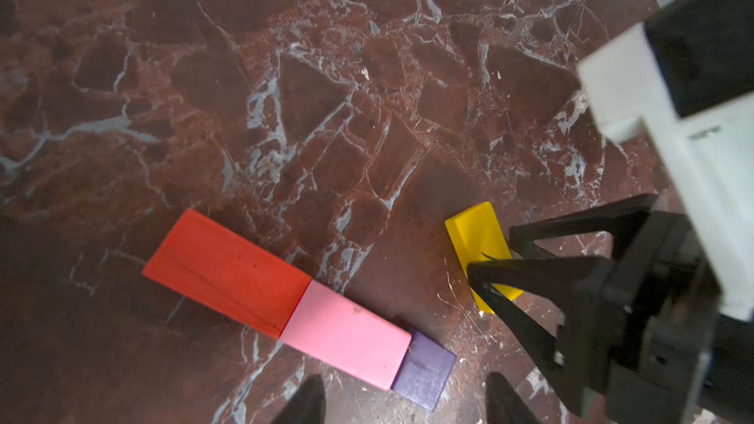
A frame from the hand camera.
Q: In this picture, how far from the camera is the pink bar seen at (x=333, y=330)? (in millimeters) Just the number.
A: 143
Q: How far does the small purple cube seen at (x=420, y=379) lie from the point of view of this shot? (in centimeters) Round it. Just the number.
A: 16
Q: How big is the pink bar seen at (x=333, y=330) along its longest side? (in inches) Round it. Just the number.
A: 2
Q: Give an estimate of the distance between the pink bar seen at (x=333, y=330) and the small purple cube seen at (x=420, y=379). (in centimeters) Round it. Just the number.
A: 5
